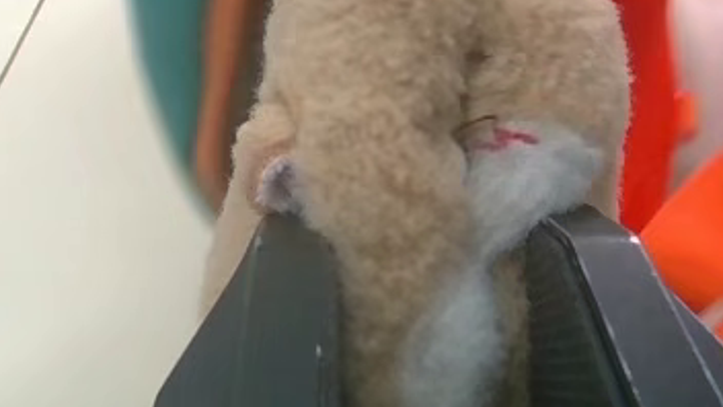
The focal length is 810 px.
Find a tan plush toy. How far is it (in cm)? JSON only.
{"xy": [442, 216], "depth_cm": 7.8}
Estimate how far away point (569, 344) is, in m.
0.07
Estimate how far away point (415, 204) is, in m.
0.08
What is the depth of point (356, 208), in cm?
7.8
